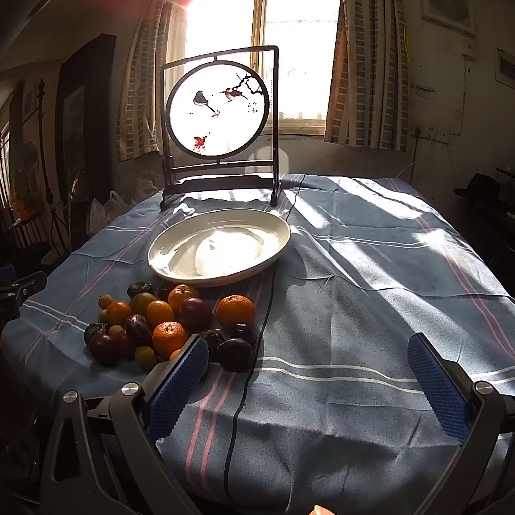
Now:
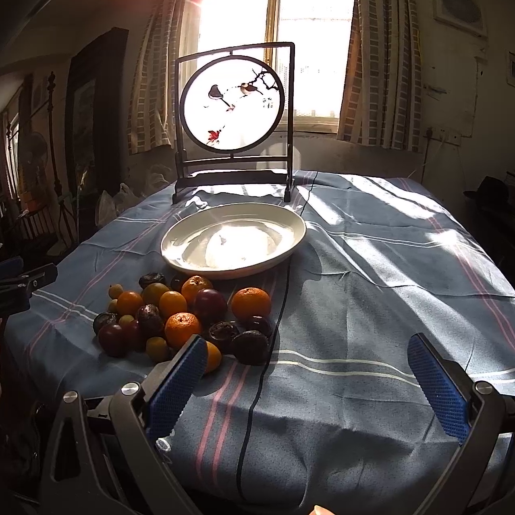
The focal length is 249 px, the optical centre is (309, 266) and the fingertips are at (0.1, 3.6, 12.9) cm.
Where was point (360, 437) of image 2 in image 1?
[343, 442]
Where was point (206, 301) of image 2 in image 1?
[191, 310]
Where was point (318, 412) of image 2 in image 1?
[301, 418]
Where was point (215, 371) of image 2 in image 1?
[201, 379]
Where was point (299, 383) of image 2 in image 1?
[283, 390]
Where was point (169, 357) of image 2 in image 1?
[163, 361]
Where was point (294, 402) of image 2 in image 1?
[277, 409]
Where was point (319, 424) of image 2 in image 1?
[301, 431]
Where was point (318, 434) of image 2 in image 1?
[300, 440]
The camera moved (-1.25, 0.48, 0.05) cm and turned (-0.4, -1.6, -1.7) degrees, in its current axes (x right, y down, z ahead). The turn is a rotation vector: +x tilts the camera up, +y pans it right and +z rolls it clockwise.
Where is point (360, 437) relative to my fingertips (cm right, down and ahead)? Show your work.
Match in image 1: (343, 442)
Lens distortion: too large to triangulate
Estimated depth ≈ 15.6 cm
Right of the camera ≈ 3.9 cm
Down from the camera ≈ 13.2 cm
From the fingertips = (right, down, depth) - fingertips = (3.9, 13.2, 15.6) - (0.1, 3.6, 12.9) = (3.8, 9.6, 2.7) cm
Would closing now pinch that exact spot? no
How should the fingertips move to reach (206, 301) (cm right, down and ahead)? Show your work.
Match in image 1: (191, 310)
Lens distortion: too large to triangulate
Estimated depth ≈ 26.2 cm
Right of the camera ≈ -11.6 cm
Down from the camera ≈ 4.0 cm
From the fingertips = (right, down, depth) - fingertips = (-11.6, 4.0, 26.2) - (0.1, 3.6, 12.9) = (-11.7, 0.4, 13.3) cm
Would closing now pinch that exact spot? no
